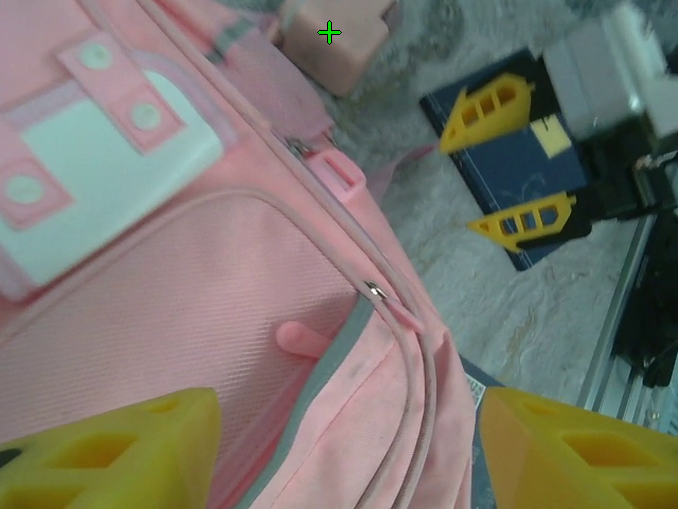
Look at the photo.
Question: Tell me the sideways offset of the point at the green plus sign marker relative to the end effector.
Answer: left: 1.2 cm

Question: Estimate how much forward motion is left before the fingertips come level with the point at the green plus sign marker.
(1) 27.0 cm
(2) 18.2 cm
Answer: (1) 27.0 cm

